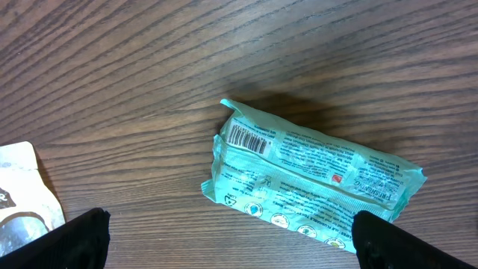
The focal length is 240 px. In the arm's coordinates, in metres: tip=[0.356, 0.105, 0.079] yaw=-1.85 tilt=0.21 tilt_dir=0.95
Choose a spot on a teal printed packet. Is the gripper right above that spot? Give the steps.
Teal printed packet: pixel (297, 176)
Where the gripper would land: (255, 157)
Gap right in the picture ≈ 0.026 m
Gap up in the picture ≈ -0.008 m
Picture right, in the arm's axes = (cos(yaw), sin(yaw)) = (cos(-1.85), sin(-1.85)) = (-0.276, -0.961)
Picture up, in the arm's axes = (-sin(yaw), cos(yaw)) = (0.961, -0.276)
Move = gap right · picture right + gap up · picture up = 0.026 · (-0.276, -0.961) + (-0.008) · (0.961, -0.276) = (-0.015, -0.023) m
Goal = tip + move = (0.356, 0.105) + (-0.015, -0.023) = (0.341, 0.082) m
Length of the move = √((-0.015)² + (-0.023)²) = 0.027 m
Lined up (within 0.02 m)? 0.027 ≥ 0.02, so no
